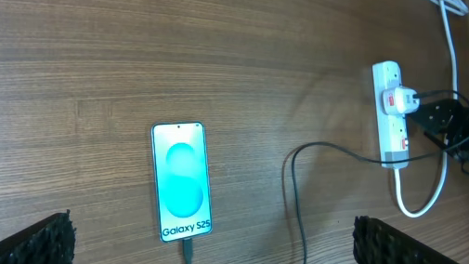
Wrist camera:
To line up with the phone @ <180, 170>, the gripper must shift left.
The fingertips would draw level with the phone @ <180, 170> after a forward move of 24.8cm.
